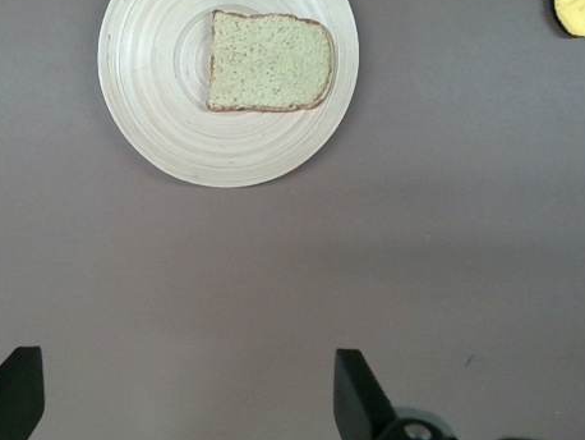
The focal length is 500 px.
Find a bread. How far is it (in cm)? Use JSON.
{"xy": [271, 60], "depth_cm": 57.7}
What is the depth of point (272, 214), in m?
0.635
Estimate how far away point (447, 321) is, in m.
0.642
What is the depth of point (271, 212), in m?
0.635
